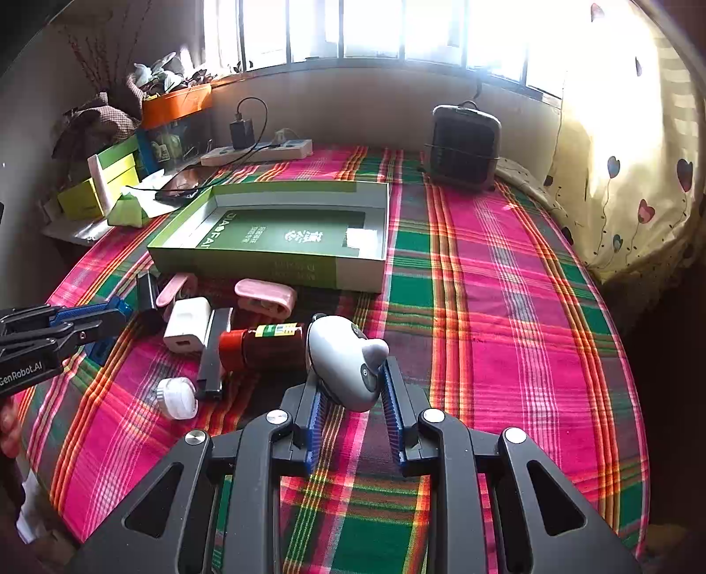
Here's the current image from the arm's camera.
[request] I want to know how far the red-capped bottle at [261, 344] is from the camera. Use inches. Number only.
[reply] 6.1
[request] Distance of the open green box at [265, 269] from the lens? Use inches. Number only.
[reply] 8.6
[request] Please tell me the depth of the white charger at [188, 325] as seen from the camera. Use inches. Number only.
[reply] 6.8
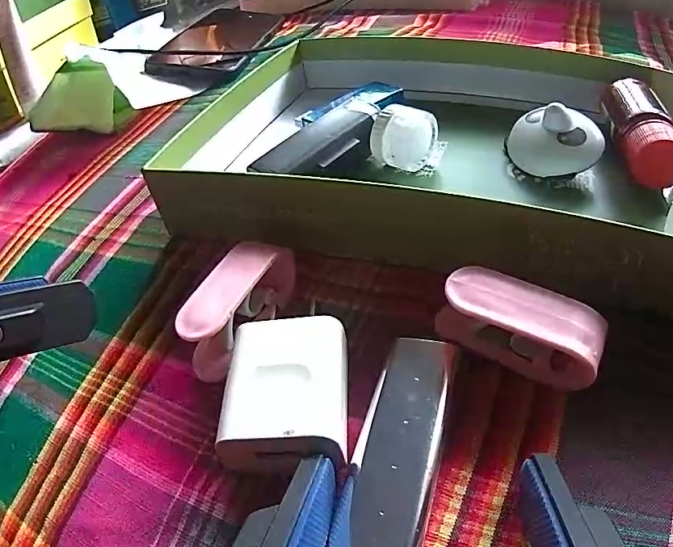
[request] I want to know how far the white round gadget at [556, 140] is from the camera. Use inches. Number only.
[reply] 7.5
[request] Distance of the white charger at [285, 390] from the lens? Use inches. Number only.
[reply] 4.8
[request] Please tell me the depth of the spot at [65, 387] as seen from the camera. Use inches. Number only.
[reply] 6.5
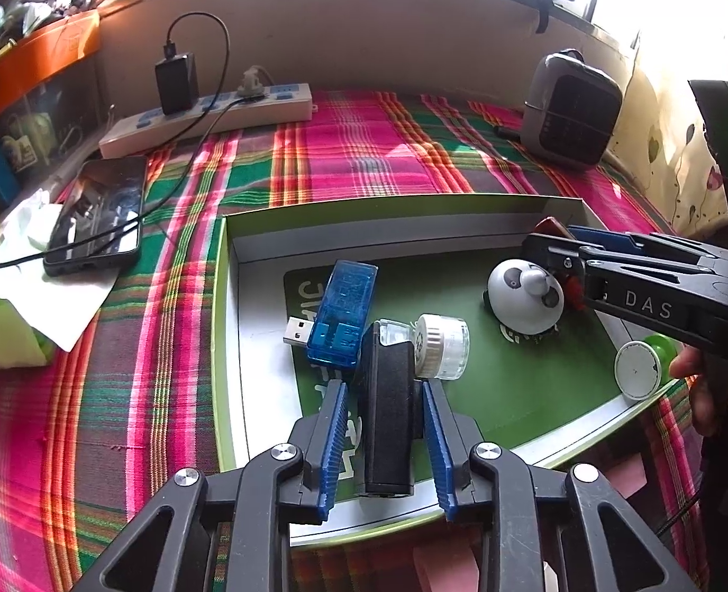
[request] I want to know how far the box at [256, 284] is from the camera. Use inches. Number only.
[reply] 6.5
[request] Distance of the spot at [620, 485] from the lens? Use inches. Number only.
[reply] 3.5
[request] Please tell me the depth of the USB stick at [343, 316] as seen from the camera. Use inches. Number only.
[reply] 5.5
